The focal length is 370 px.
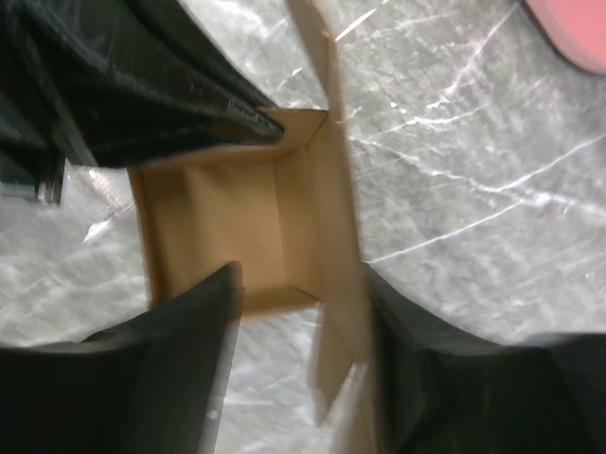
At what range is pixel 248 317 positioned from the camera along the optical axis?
0.295m

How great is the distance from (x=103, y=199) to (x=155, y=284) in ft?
0.245

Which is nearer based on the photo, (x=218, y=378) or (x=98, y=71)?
(x=98, y=71)

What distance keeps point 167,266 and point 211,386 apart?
205 mm

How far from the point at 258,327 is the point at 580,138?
0.349 m

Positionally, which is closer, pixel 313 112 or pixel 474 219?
pixel 313 112

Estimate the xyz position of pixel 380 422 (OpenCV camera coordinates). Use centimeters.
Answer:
(1.7, 4.8, 9.0)

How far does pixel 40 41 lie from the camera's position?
0.258 feet

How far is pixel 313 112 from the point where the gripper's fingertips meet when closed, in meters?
0.067

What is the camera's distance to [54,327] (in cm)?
28.2

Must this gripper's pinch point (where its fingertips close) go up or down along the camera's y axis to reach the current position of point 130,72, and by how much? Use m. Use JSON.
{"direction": "up", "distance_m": 0.058}

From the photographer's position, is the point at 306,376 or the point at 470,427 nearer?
the point at 470,427

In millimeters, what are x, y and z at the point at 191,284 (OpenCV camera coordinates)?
(-94, 47, 296)

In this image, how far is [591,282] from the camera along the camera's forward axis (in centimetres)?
38.0

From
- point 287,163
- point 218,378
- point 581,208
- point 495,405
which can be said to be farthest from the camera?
point 581,208

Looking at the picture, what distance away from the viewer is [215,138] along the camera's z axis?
16.3cm

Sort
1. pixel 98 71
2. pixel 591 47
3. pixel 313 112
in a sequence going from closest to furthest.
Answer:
1. pixel 98 71
2. pixel 313 112
3. pixel 591 47

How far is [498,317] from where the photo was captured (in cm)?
36.3

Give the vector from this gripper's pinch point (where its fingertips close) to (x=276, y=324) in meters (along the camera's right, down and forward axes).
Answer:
(-0.024, 0.067, 0.168)

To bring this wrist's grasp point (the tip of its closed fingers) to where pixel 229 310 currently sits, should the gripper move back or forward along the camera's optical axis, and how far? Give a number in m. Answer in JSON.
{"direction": "back", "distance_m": 0.026}

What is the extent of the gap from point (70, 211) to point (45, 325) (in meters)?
0.091

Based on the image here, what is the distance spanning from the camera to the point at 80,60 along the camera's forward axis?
8.3cm

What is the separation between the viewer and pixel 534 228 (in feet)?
1.170

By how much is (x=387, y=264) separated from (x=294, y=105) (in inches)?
6.18

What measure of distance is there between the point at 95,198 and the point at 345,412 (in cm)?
28.2

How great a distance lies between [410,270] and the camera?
0.336m

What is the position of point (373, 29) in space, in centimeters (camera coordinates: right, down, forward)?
(5.1, -15.8, 29.9)
